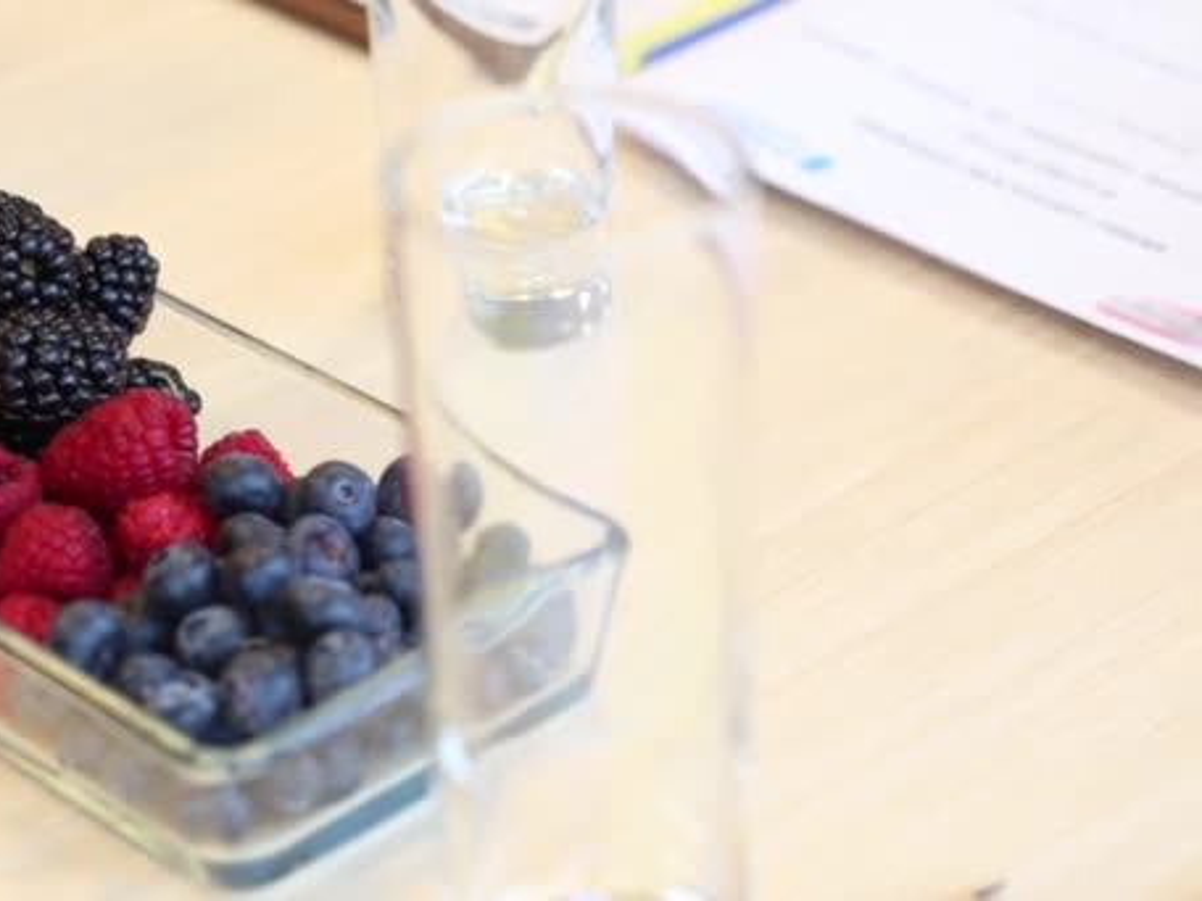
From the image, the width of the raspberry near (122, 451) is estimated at 1.7 cm.
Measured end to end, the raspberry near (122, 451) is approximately 2.7 cm.
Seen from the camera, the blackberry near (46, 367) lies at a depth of 78.6 cm.
